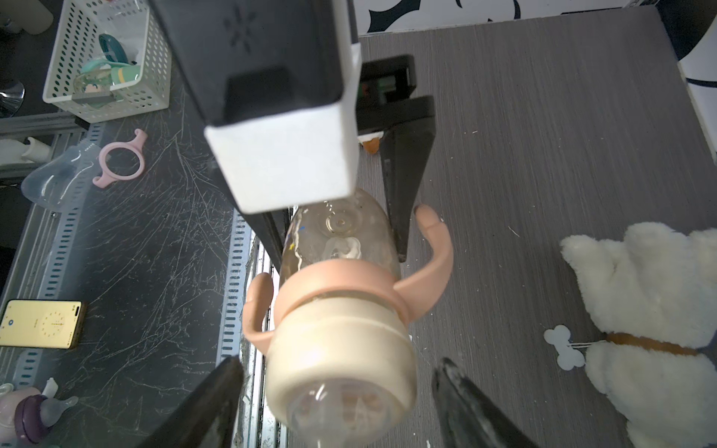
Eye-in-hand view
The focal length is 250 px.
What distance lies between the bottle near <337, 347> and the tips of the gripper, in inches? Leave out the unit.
0.8
